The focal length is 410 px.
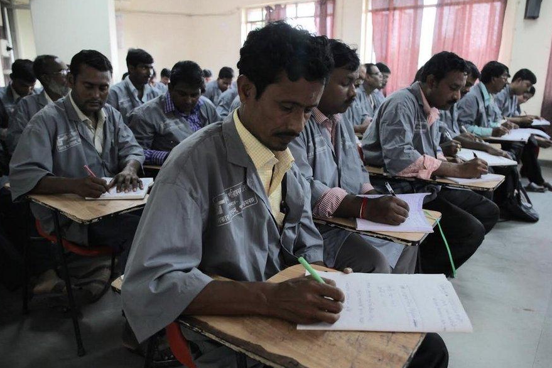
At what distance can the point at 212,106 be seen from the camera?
345cm

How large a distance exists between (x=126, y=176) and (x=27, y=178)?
1.43 feet

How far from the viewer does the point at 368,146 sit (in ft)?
8.88

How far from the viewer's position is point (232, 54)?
965 centimetres

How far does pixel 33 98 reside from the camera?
10.3 ft

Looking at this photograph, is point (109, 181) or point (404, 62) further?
point (404, 62)

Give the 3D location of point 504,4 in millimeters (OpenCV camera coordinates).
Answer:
(3467, -2727, 6278)

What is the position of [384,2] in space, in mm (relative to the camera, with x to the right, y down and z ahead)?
(1926, -3220, 7344)

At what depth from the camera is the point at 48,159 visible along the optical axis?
82.1 inches

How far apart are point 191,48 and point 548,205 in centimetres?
850

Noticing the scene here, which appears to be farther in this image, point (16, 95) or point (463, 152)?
point (16, 95)

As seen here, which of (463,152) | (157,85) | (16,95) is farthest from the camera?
(157,85)

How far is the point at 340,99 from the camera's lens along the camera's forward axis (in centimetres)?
195

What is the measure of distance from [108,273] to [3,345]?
712 millimetres

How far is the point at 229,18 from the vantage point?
9499mm

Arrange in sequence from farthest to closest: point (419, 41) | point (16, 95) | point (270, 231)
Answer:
point (419, 41)
point (16, 95)
point (270, 231)

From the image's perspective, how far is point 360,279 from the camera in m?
1.02

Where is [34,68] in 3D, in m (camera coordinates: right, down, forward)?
(-1.94, -0.93, 3.33)

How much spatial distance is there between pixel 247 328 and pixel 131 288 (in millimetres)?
260

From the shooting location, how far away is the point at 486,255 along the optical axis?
3.12 metres

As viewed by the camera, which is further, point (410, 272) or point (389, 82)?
point (389, 82)

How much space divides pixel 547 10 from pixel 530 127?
77.8 inches

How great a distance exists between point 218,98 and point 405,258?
4.86 metres
